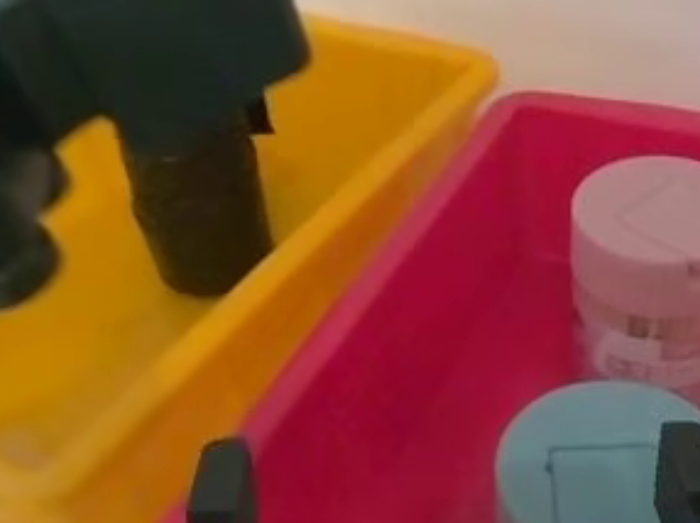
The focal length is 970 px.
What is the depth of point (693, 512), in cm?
15.8
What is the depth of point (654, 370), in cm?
27.2
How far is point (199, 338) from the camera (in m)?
0.261
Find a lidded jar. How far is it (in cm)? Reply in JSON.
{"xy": [615, 490], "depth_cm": 19.2}
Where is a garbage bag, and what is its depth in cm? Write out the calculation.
Pixel: (194, 194)
Edges: (137, 222), (265, 198)
Apparent span = √((265 - 137)² + (222 - 198)²) = 130 px
True span ≈ 4.8 cm
Distance = focal length × true span / apparent span = 970 × 4.8 / 130 = 35.8 cm
